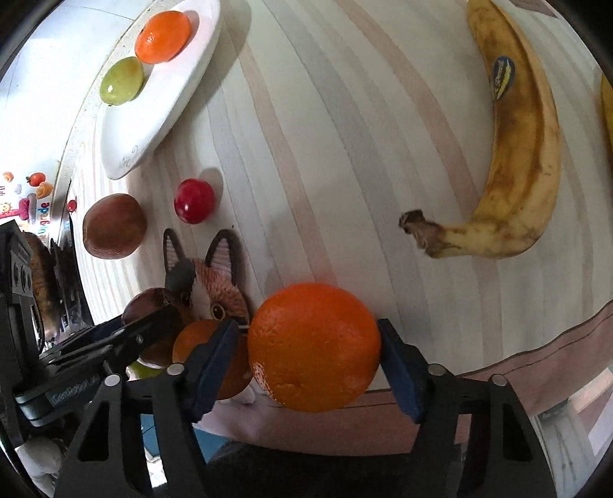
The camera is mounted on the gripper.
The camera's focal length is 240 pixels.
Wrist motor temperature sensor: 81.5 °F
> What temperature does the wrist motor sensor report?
81.5 °F
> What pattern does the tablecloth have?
Stripes
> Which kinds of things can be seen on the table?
Fruit, a white dish and an animal-faced item
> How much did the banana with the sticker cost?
The photo doesn't show the banana's price, so I can't tell.
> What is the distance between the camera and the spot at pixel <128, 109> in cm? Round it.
Roughly 18 centimetres.
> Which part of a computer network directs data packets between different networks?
A router
